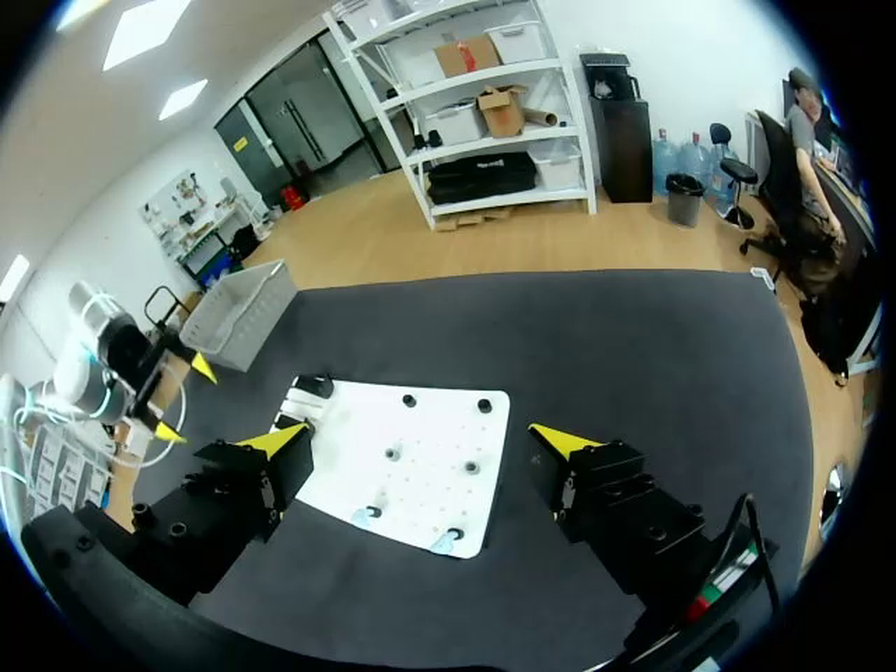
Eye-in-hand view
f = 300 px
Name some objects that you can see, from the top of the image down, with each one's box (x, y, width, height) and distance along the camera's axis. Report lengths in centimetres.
- cardboard box: [477, 85, 49, 52], 121.2 cm
- black cabinet: [591, 97, 61, 106], 124.3 cm
- white plastic bin: [426, 98, 61, 48], 138.1 cm
- white metal shelf: [407, 123, 171, 41], 132.8 cm
- white plastic bin: [528, 139, 54, 51], 145.2 cm
- black bag: [428, 153, 108, 51], 179.2 cm
- white metal shelf: [431, 186, 158, 31], 167.3 cm
- white plastic bin: [181, 260, 117, 112], 64.1 cm
- white pegboard plate: [280, 381, 230, 178], 25.8 cm

